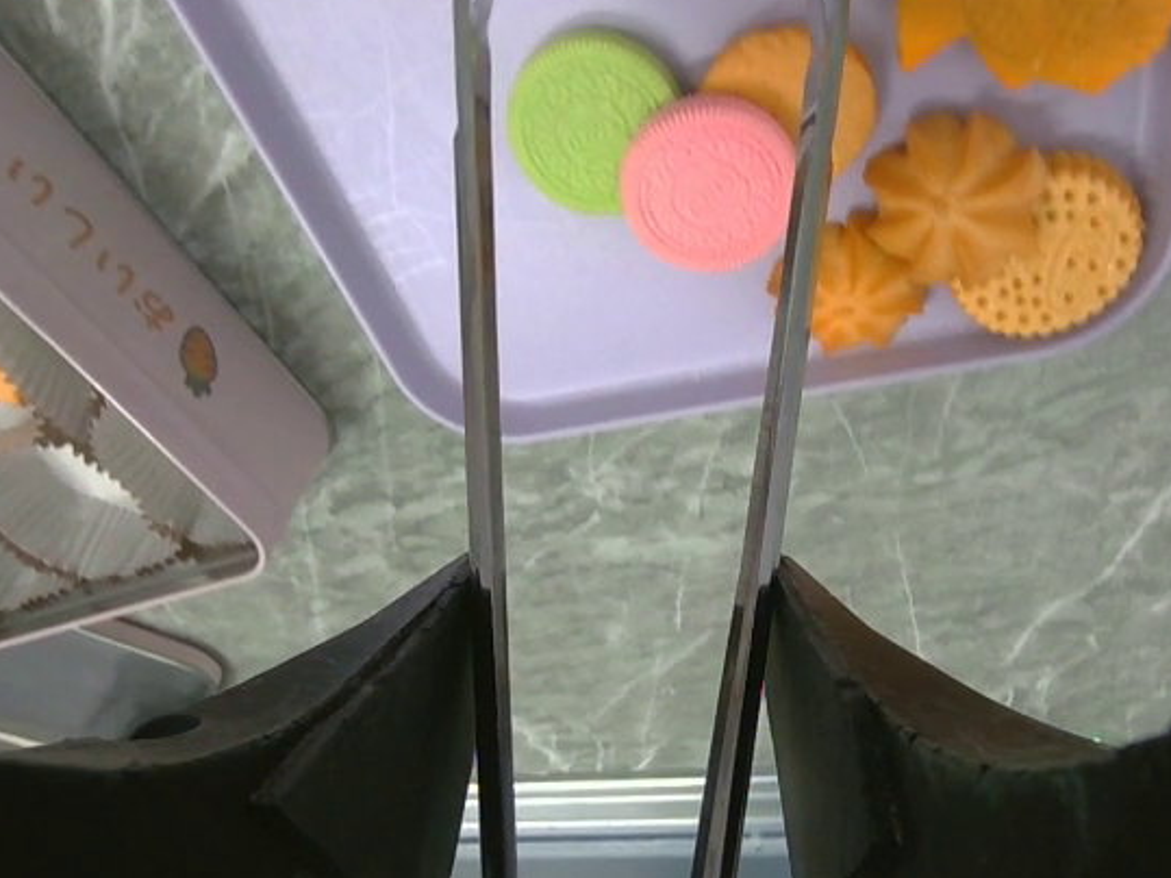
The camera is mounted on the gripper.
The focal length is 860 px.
Is the green cookie at (589,122) too wide to go between the gripper's fingers at their full opening of 5.5 cm? Reply YES or NO.
NO
Which direction, right or left, would a robot push the lavender tray at (381,277) to get it to the pink cookie at (704,179)?
right
Toward the lavender tray at (381,277), does the green cookie at (589,122) need to move up or down in the image?
down
Would a person carrying the green cookie at (589,122) over to the lavender tray at (381,277) have to move it toward the right or the left side of the photo?
left
quick one: does the cookies move right or left to get to the pink cookie at (704,179)?
left
